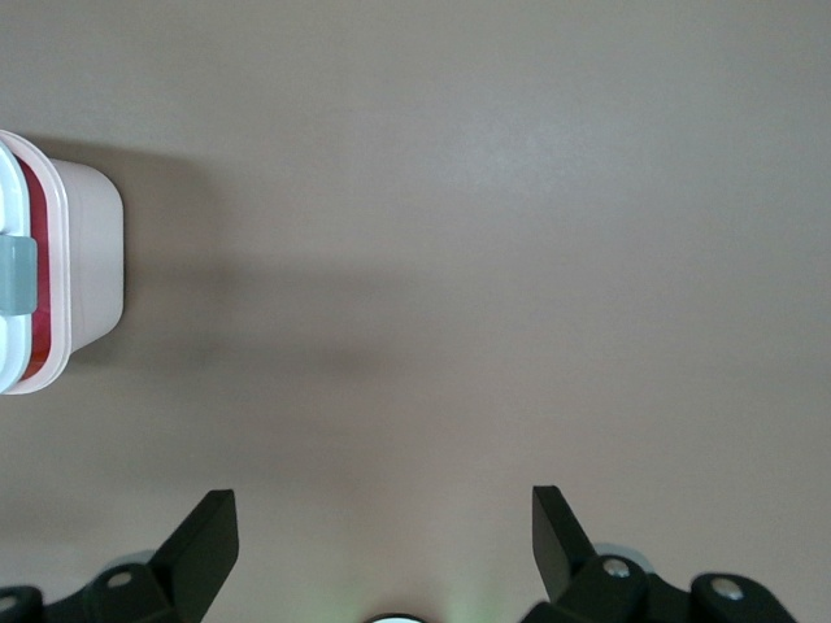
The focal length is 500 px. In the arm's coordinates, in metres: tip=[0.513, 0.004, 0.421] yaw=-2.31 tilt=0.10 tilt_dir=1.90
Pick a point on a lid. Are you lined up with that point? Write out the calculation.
Lid: pixel (18, 249)
Spot straight below the gripper: (422, 291)
Error right in the picture: about -0.331 m
Error up in the picture: about 0.063 m
Picture right, in the arm's axes = (cos(yaw), sin(yaw)) = (cos(-2.31), sin(-2.31)) = (-0.674, -0.739)
Picture up, in the arm's axes = (-sin(yaw), cos(yaw)) = (0.739, -0.674)
Move = error right * picture right + error up * picture up = -0.331 * (-0.674, -0.739) + 0.063 * (0.739, -0.674) = (0.270, 0.202) m
Goal = tip + move = (0.513, 0.004) + (0.270, 0.202) = (0.783, 0.206) m
Length of the move = sqrt(0.270^2 + 0.202^2) = 0.337 m
Lined up (within 0.02 m)? 0.337 >= 0.02, so no
